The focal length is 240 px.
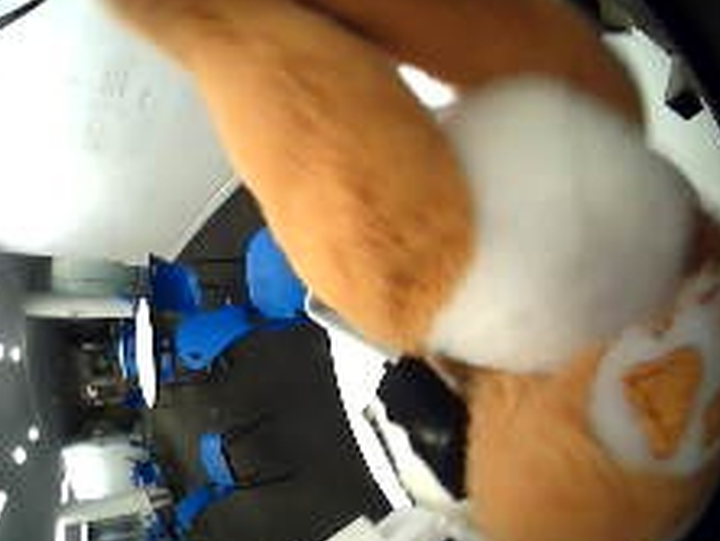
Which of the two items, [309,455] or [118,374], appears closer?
[309,455]

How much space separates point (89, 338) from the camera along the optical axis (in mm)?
3690

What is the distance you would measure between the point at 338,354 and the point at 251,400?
196.7 centimetres

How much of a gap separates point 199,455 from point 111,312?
3.602m

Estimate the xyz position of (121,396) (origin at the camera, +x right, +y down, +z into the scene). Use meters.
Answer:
(-5.813, 3.083, 3.715)

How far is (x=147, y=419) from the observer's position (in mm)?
3671

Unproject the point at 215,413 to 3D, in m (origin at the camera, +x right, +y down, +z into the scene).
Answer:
(-1.577, 1.610, 2.153)

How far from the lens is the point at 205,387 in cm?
233.8

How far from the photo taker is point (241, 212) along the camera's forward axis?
8.038 feet

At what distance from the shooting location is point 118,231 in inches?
85.13

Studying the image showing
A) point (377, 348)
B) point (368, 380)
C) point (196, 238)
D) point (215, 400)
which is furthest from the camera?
point (196, 238)

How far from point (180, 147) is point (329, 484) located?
114.72 inches

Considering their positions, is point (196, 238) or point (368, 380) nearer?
point (368, 380)

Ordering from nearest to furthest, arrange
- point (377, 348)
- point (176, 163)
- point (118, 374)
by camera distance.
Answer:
1. point (377, 348)
2. point (176, 163)
3. point (118, 374)

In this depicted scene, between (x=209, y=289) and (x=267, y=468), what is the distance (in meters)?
2.064

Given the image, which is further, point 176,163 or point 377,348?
point 176,163

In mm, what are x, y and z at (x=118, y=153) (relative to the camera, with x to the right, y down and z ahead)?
(-1891, -1065, 1297)

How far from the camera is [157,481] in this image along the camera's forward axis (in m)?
2.543

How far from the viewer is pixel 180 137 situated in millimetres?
1539

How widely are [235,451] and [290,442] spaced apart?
0.975m

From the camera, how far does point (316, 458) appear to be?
1.387m

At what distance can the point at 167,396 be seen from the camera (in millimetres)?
3102

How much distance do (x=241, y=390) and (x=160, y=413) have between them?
11.543 feet
